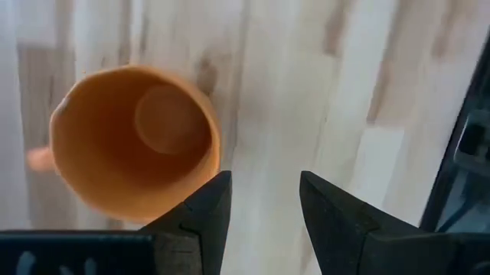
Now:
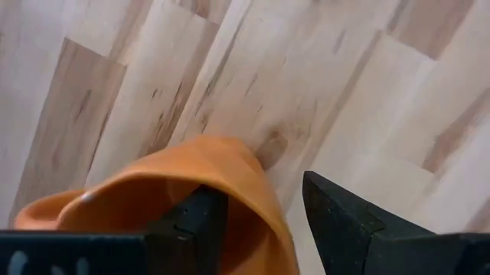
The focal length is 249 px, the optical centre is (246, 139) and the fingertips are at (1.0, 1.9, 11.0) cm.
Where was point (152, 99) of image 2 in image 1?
[103, 66]
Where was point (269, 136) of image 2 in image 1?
[201, 67]
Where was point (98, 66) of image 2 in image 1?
[51, 56]
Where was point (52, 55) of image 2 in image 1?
[12, 64]
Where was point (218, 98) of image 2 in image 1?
[153, 49]
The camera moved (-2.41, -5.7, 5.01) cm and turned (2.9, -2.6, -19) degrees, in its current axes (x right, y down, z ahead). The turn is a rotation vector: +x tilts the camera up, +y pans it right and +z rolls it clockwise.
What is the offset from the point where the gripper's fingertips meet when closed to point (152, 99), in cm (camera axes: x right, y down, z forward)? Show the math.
Match in image 1: (103, 66)
Lens distortion: small
With the camera's turn undone = (103, 66) rotated by (-2.9, 2.6, 19) degrees = (148, 42)
Disparity in y = 42 − 99 = -57 px
Pixels from centre = 42 − 139 = -97 px
Depth = (focal length × move down − pixels from centre × move ahead) ÷ disparity = (249 × (-5.7) − (-97) × 5.01) ÷ (-57) = (-1419.3 − (-485.97)) ÷ (-57) = -933.33 ÷ (-57) = 16.4 cm
Right of the camera = (x − centre x) × depth ÷ focal length = (152 − 246) × 16.4 ÷ 249 = -6.2 cm
Down from the camera = (y − centre y) × depth ÷ focal length = (99 − 139) × 16.4 ÷ 249 = -2.6 cm
Offset = (right, down, depth) − fingertips = (-6.2, -2.6, 16.4) − (1.0, 1.9, 11.0) = (-7.2, -4.5, 5.4) cm
Would the fingertips close on that exact spot? no
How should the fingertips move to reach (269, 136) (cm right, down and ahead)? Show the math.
Match in image 1: (201, 67)
Lens distortion: small
With the camera's turn undone = (201, 67) rotated by (-2.9, 2.6, 19) degrees = (236, 72)
Disparity in y = 72 − 136 = -64 px
Pixels from centre = 72 − 139 = -67 px
Depth = (focal length × move down − pixels from centre × move ahead) ÷ disparity = (249 × (-5.7) − (-67) × 5.01) ÷ (-64) = (-1419.3 − (-335.67)) ÷ (-64) = -1083.63 ÷ (-64) = 16.9 cm
Right of the camera = (x − centre x) × depth ÷ focal length = (269 − 246) × 16.9 ÷ 249 = 1.6 cm
Down from the camera = (y − centre y) × depth ÷ focal length = (136 − 139) × 16.9 ÷ 249 = -0.2 cm
Offset = (right, down, depth) − fingertips = (1.6, -0.2, 16.9) − (1.0, 1.9, 11.0) = (0.6, -2.1, 5.9) cm
Would the fingertips close on that exact spot? no
